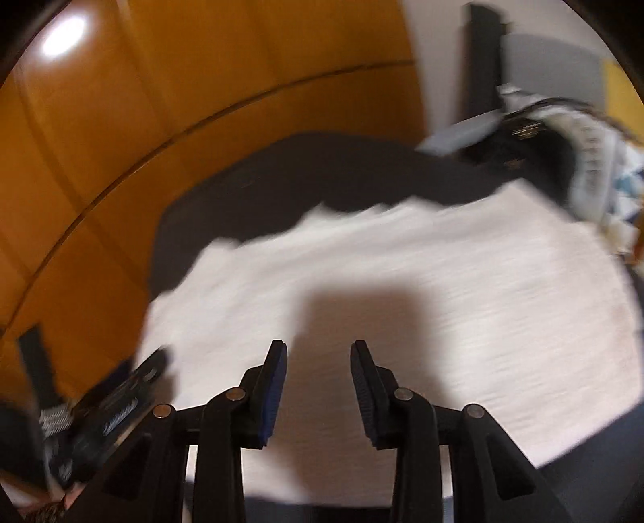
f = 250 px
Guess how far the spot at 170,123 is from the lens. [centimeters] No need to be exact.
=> 48 centimeters
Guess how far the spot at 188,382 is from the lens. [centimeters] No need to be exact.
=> 19 centimeters
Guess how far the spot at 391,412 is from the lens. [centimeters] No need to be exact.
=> 7 centimeters
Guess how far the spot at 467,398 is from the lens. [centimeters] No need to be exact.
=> 13 centimeters
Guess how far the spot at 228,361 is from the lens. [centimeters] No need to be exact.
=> 19 centimeters
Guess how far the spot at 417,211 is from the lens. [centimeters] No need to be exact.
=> 26 centimeters
